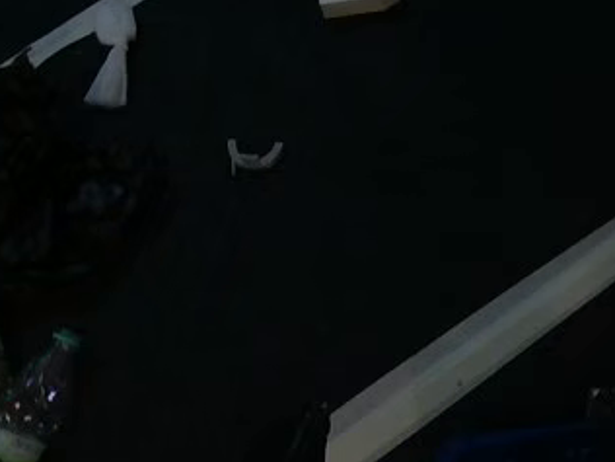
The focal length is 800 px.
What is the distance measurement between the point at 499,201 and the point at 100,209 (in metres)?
0.425

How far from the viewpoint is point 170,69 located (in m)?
0.958

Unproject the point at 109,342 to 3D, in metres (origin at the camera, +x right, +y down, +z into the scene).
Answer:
(-0.208, 0.118, 0.853)

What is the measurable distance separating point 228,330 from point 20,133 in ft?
1.089

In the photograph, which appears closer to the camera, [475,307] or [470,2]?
[475,307]

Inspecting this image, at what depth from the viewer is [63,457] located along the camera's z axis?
0.825 m

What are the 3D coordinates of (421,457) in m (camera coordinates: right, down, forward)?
(0.105, 0.210, 0.718)

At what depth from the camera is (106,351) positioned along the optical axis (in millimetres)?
851

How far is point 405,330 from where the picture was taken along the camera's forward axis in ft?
2.511

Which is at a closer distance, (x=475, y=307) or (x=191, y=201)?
(x=475, y=307)

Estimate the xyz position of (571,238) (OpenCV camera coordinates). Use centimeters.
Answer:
(25.6, 0.7, 75.2)

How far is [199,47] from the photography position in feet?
3.148

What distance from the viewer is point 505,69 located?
2.761ft

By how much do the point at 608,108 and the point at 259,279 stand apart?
39.8cm

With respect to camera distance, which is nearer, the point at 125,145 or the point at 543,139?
the point at 543,139

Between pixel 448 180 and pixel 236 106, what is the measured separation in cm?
26.1

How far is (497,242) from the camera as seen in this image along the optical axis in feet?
2.533

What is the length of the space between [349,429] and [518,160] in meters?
0.319

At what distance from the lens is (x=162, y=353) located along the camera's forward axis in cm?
83.0

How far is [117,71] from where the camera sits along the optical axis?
97.3 centimetres

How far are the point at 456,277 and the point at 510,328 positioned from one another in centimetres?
7.4
